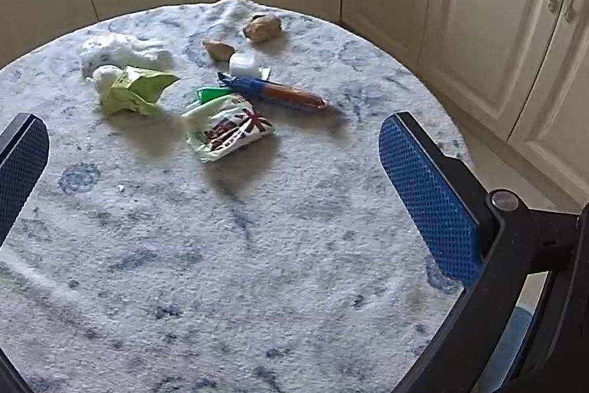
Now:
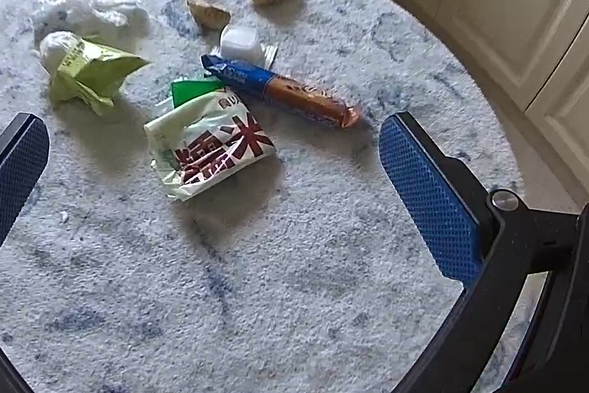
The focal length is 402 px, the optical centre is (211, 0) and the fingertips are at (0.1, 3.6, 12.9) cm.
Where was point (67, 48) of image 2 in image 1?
[116, 73]
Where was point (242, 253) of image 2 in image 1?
[256, 197]
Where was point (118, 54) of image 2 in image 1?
[157, 73]
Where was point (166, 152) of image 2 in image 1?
[197, 132]
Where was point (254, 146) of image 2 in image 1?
[258, 125]
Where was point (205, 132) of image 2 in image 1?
[224, 119]
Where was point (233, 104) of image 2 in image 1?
[242, 102]
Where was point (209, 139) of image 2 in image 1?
[227, 123]
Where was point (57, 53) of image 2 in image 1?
[109, 77]
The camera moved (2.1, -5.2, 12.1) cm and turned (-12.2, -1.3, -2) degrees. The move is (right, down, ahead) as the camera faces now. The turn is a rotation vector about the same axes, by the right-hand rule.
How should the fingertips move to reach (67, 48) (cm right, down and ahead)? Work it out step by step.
In image 1: (116, 73)
Lens distortion: small
Corrected for the turn = (116, 73) rotated by (12.2, 1.3, 2) degrees = (126, -17)
Parallax in y = -17 - 48 = -65 px
Pixels from centre = -17 - 0 = -17 px
Depth = (focal length · move down - pixels from centre · move ahead) / parallax = (402 · (-5.2) - (-17) · 12.1) / (-65) = (-2090.4 - (-205.7)) / (-65) = -1884.7 / (-65) = 29.0 cm
Right of the camera ≈ -10.9 cm
Down from the camera ≈ 3.6 cm
Offset = (right, down, depth) - fingertips = (-10.9, 3.6, 29.0) - (0.1, 3.6, 12.9) = (-11.0, 0.0, 16.1) cm
If I closed now, would that point be between the fingertips? no
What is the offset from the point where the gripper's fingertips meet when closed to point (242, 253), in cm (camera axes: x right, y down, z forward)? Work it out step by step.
In image 1: (256, 197)
Lens distortion: too large to triangulate
Estimated depth ≈ 19.6 cm
Right of the camera ≈ 1.8 cm
Down from the camera ≈ 14.5 cm
Offset = (right, down, depth) - fingertips = (1.8, 14.5, 19.6) - (0.1, 3.6, 12.9) = (1.7, 10.9, 6.7) cm
If I closed now, would that point be between the fingertips? no
